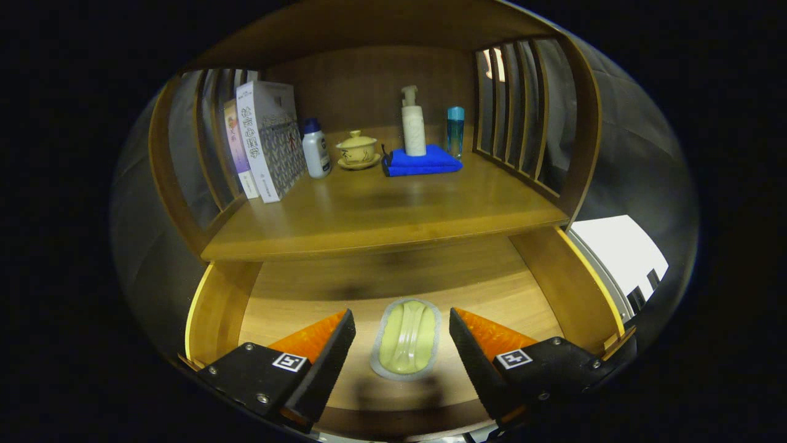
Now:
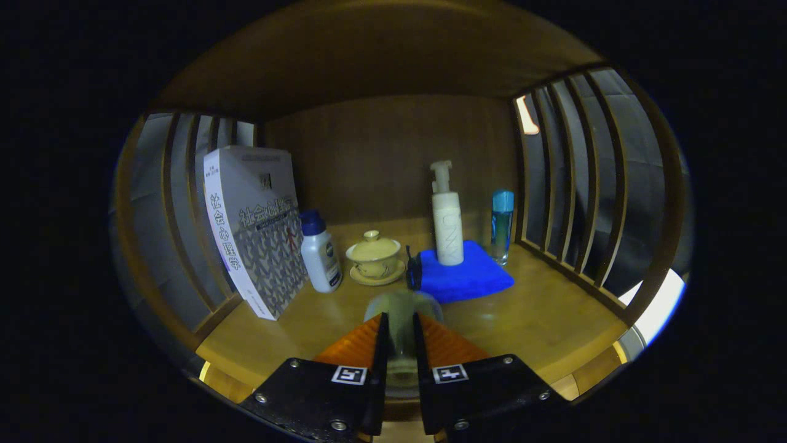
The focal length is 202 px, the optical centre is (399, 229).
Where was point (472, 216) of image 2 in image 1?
[435, 128]
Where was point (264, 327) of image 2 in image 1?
[268, 211]
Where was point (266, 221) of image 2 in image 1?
[277, 126]
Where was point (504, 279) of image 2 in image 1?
[454, 162]
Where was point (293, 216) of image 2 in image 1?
[294, 126]
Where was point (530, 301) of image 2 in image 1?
[476, 179]
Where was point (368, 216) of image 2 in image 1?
[352, 126]
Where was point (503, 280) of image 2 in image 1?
[453, 163]
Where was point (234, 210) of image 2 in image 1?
[259, 116]
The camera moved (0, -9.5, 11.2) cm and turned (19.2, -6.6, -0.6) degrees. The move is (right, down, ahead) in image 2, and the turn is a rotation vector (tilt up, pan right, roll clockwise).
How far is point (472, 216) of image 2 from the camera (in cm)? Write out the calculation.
Match in image 1: (435, 128)
Lens distortion: too large to triangulate
Depth by eye ≈ 37.4 cm
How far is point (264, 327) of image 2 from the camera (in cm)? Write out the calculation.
Match in image 1: (268, 211)
Lens distortion: too large to triangulate
Depth by eye ≈ 19.3 cm
